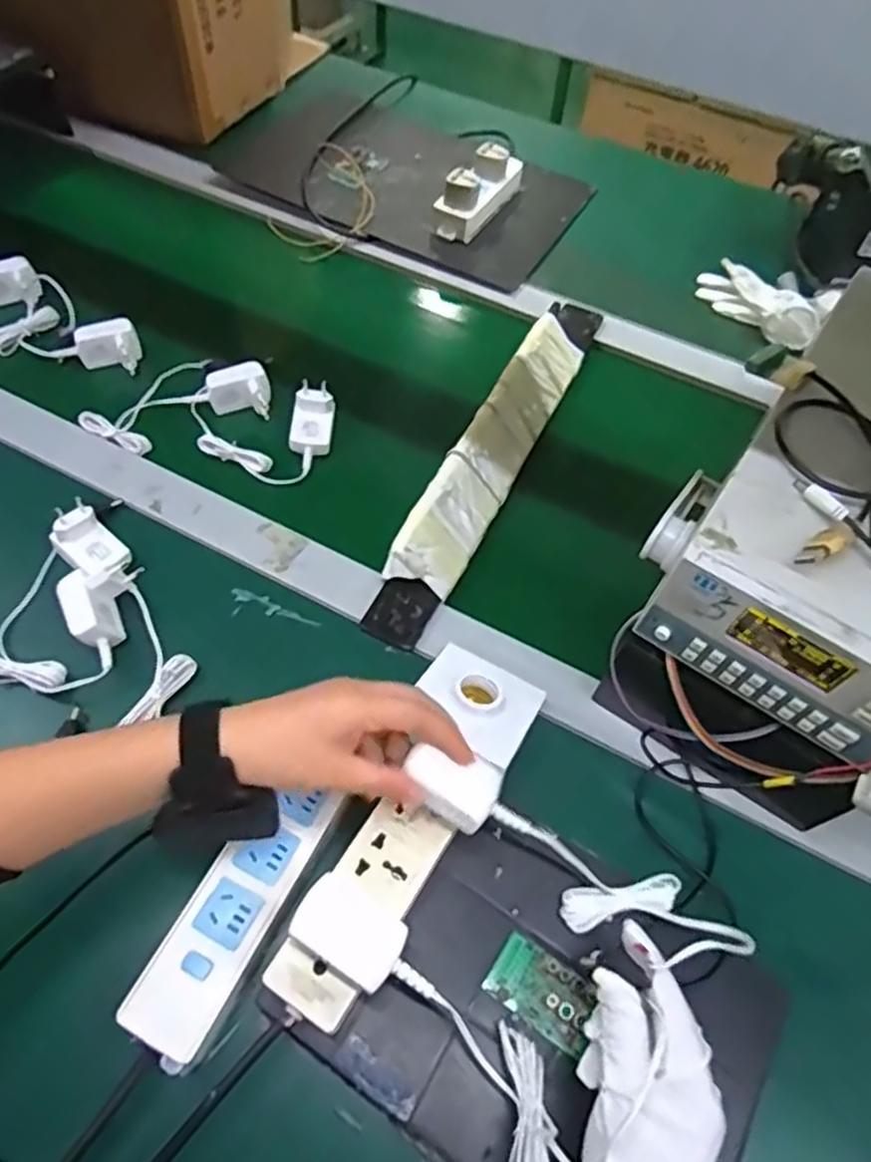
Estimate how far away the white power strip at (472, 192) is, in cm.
91.2
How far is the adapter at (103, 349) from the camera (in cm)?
74.4
